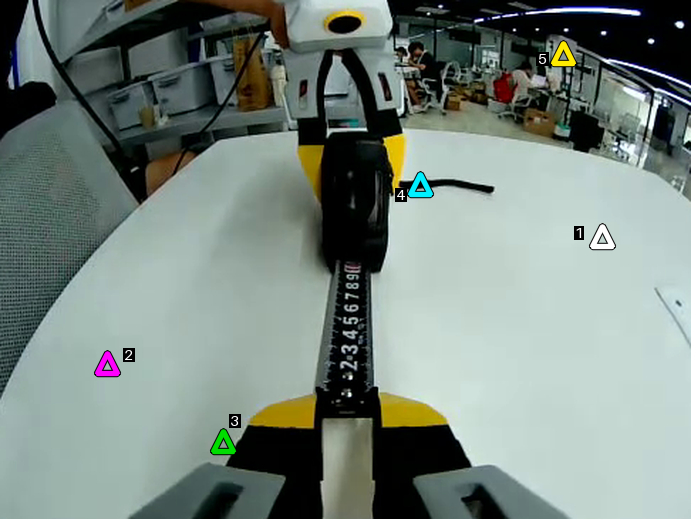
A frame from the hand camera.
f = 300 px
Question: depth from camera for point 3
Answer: 0.11 meters.

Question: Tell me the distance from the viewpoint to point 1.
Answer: 0.23 meters.

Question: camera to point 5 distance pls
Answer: 3.53 meters.

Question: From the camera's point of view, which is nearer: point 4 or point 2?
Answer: Point 2.

